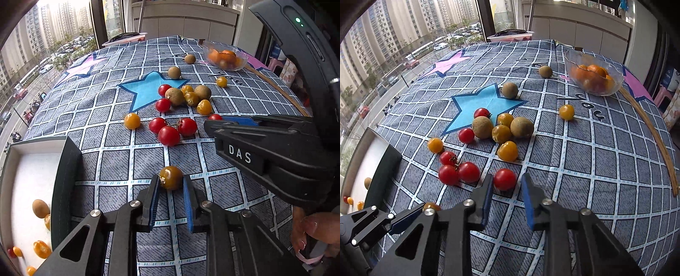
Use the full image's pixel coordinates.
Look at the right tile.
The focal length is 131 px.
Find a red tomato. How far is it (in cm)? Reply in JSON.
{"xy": [505, 179], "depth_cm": 11.4}
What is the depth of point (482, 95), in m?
0.209
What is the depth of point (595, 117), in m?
0.158
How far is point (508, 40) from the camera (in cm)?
71.2
